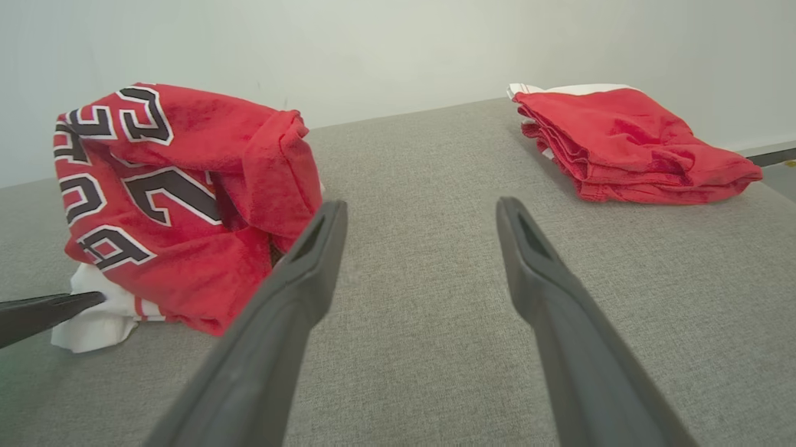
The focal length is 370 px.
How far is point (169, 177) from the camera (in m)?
0.236
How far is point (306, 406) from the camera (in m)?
0.194
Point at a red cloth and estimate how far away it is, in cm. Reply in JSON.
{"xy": [187, 174], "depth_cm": 23.8}
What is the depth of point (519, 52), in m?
0.674
